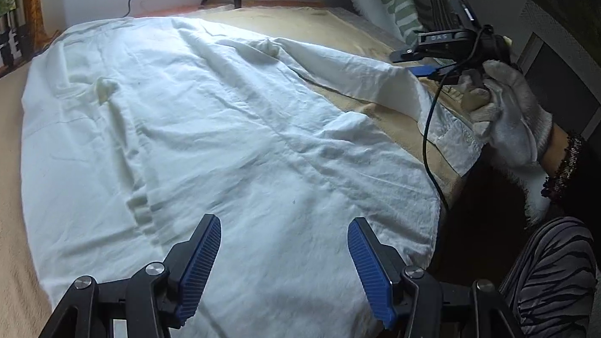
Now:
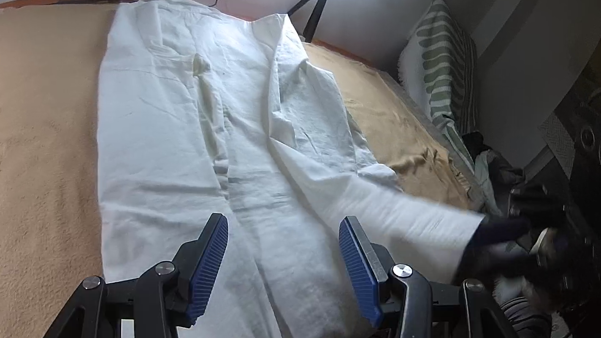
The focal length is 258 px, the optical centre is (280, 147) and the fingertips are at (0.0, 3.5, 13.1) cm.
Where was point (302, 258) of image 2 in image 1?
[252, 278]
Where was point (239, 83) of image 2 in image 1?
[157, 85]
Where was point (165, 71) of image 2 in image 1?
[72, 112]
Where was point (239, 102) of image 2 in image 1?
[156, 109]
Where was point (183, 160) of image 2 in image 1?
[96, 208]
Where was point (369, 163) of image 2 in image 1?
[332, 117]
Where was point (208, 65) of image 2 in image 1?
[116, 84]
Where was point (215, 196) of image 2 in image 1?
[133, 238]
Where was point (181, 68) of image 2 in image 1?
[86, 101]
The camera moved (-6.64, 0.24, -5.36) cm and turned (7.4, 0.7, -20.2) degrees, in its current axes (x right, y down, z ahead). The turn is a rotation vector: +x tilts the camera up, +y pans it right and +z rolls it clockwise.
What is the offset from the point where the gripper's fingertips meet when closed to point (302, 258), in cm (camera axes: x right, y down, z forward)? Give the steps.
In image 1: (252, 278)
Lens distortion: too large to triangulate
Depth by eye ≈ 18.9 cm
Right of the camera ≈ 1.8 cm
Down from the camera ≈ 8.7 cm
Offset = (right, down, depth) − fingertips = (1.8, 8.7, 18.9) − (0.0, 3.5, 13.1) = (1.8, 5.2, 5.8) cm
Would closing now pinch that exact spot? no
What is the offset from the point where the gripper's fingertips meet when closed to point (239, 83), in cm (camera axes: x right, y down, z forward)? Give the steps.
In image 1: (157, 85)
Lens distortion: too large to triangulate
Depth by eye ≈ 32.8 cm
Right of the camera ≈ -5.3 cm
Down from the camera ≈ -8.5 cm
Offset = (right, down, depth) − fingertips = (-5.3, -8.5, 32.8) − (0.0, 3.5, 13.1) = (-5.3, -12.0, 19.7) cm
Would closing now pinch that exact spot? no
